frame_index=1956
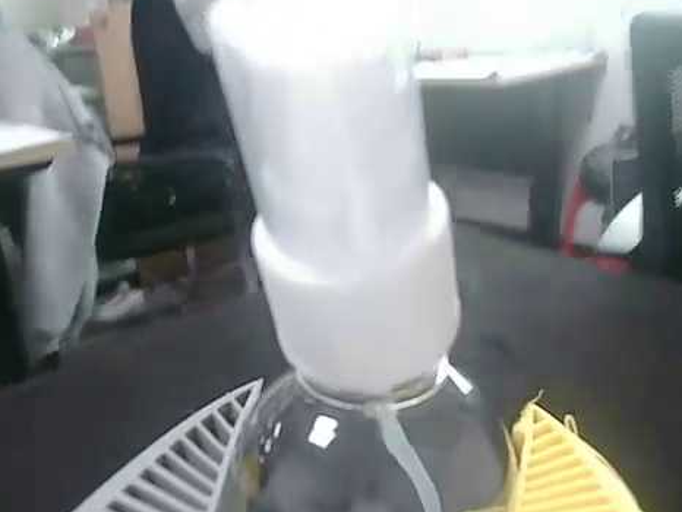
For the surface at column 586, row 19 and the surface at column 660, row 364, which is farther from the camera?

the surface at column 586, row 19

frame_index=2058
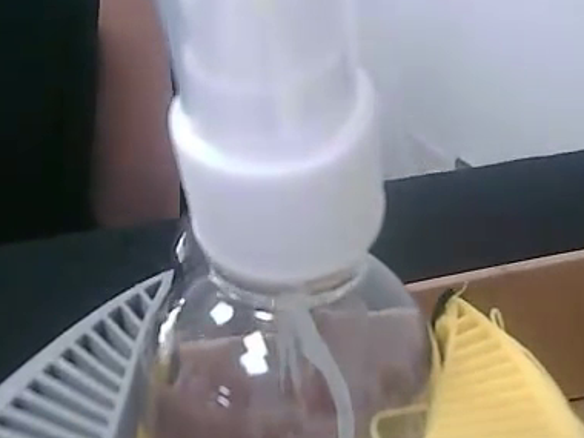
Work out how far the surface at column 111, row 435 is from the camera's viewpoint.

9.1 centimeters

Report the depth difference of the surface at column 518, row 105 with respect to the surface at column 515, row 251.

97.7 centimeters

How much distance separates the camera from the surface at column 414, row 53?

166.7 centimeters

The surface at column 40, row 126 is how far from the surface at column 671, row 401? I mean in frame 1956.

138.9 centimeters

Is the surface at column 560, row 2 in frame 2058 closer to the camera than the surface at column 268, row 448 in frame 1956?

no

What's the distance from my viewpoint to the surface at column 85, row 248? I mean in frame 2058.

38.4 centimeters

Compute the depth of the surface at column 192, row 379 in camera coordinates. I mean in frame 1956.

35.7 centimeters

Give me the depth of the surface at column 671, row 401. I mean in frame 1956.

31.3 centimeters

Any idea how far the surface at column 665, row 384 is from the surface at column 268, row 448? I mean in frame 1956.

28.3 centimeters

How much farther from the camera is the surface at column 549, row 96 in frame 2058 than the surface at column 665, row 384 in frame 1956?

91.4 centimeters

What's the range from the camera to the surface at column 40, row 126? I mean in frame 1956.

140.9 centimeters

